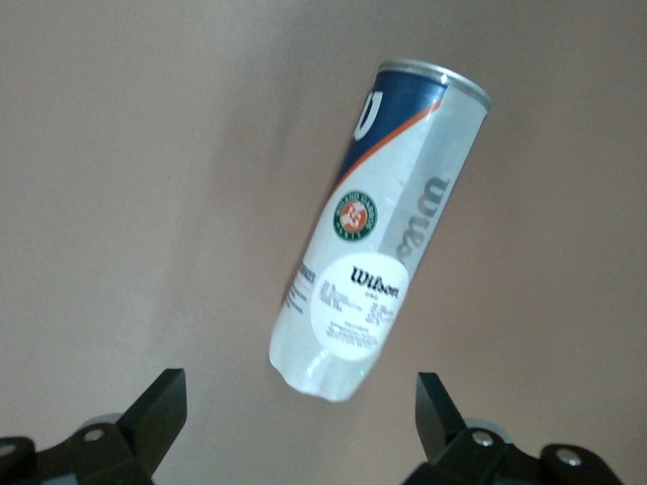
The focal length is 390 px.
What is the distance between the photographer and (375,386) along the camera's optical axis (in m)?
0.34

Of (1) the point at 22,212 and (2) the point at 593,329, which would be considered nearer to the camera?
(1) the point at 22,212

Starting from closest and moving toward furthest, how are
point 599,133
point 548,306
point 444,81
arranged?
point 444,81 < point 599,133 < point 548,306

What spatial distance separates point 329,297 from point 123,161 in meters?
0.17

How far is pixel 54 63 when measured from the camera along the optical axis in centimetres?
24.3

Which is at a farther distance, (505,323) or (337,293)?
(505,323)

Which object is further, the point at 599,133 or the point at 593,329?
the point at 593,329

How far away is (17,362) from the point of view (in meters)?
0.28

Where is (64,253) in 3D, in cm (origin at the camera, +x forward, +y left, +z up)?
(27.0, 18.3, -0.4)

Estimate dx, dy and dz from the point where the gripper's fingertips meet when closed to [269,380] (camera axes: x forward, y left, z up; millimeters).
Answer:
(156, 37, -47)

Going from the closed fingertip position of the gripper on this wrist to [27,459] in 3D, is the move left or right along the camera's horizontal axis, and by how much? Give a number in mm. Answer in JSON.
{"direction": "left", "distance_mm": 64}

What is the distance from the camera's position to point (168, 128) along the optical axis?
0.26 meters

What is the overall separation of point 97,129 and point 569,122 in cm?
35.1

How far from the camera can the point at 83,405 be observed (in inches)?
11.73

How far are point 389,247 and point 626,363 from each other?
0.32 metres

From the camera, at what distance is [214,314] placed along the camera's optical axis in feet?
0.98

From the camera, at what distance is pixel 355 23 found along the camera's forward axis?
267 mm

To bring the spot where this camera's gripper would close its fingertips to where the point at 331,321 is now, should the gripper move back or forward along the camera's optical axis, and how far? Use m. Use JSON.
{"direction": "forward", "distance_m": 0.078}

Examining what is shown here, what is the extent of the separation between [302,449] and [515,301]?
0.23 m

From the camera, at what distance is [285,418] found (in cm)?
33.1

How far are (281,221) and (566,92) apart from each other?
0.25 m

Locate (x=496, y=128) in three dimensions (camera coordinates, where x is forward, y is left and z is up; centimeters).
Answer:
(30.3, -13.2, 9.2)

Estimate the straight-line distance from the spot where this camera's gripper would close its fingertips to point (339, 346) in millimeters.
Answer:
82

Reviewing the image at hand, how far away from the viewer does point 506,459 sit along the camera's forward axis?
9.9cm

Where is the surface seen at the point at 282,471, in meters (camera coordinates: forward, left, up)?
(0.343, 0.039, -0.198)

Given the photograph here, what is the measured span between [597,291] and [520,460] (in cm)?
32.1

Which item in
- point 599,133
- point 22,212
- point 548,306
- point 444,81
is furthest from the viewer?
point 548,306
